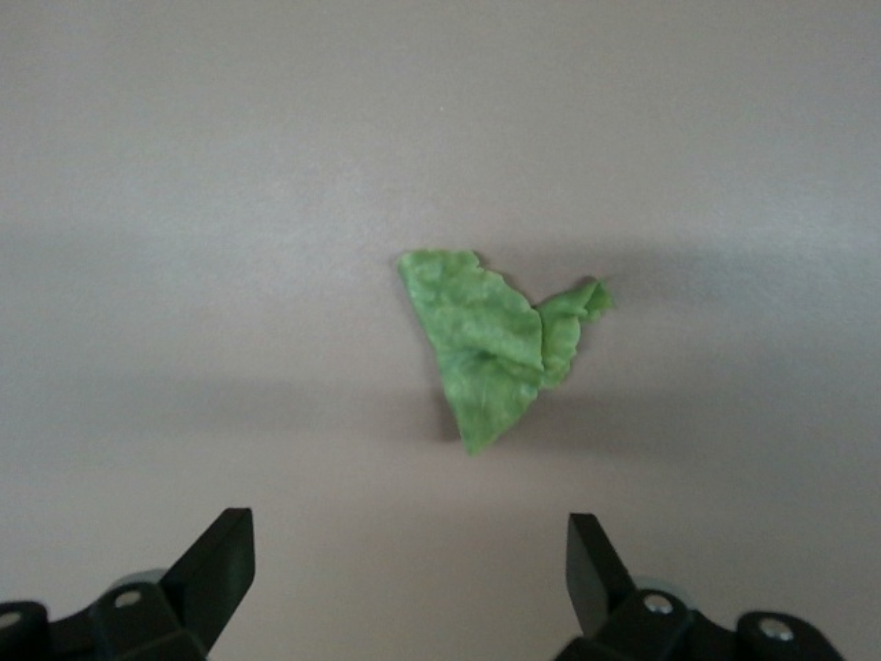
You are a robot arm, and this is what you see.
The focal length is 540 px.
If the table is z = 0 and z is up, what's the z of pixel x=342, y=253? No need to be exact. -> 0 centimeters
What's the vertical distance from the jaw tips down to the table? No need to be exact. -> 15 centimeters
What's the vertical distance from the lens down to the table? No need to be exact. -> 31 centimeters
